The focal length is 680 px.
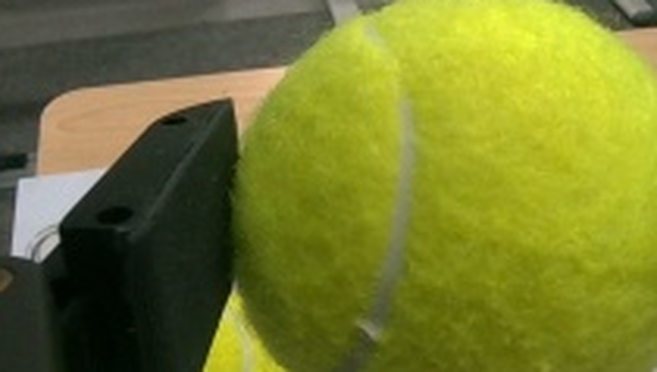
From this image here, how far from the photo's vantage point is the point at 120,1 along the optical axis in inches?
67.82

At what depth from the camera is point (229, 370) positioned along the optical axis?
8.07 inches

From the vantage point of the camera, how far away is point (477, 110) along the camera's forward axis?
81 mm

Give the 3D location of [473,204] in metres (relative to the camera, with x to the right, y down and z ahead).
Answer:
(0.017, 0.002, 0.079)

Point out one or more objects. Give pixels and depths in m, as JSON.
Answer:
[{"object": "tennis ball", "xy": [467, 220], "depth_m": 0.079}]

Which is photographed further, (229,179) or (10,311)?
(229,179)

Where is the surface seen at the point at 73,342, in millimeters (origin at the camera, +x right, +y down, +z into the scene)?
(-28, 18, 79)

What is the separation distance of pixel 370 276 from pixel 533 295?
20 mm

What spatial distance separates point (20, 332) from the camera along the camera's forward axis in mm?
69

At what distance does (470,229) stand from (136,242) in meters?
0.038

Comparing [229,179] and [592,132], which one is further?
[229,179]

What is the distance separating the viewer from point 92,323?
8.2 centimetres

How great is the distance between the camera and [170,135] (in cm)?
10.1

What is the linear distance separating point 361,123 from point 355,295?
0.071 feet

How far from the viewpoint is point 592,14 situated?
5.775 ft

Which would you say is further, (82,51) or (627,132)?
(82,51)

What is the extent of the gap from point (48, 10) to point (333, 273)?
178.2 cm

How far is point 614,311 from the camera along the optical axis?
0.080 metres
